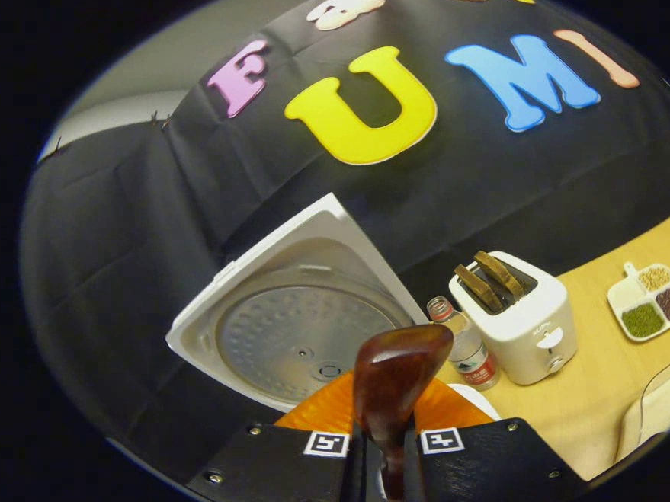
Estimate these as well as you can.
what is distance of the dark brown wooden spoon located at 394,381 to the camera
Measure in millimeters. 64 mm.
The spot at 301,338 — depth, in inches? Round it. 8 in.
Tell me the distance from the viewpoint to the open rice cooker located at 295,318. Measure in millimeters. 189 mm.
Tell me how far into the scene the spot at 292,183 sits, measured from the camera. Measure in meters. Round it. 0.62 m.
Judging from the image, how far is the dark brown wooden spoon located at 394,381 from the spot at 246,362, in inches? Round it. 8 in.
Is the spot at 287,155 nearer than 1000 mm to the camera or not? Yes.
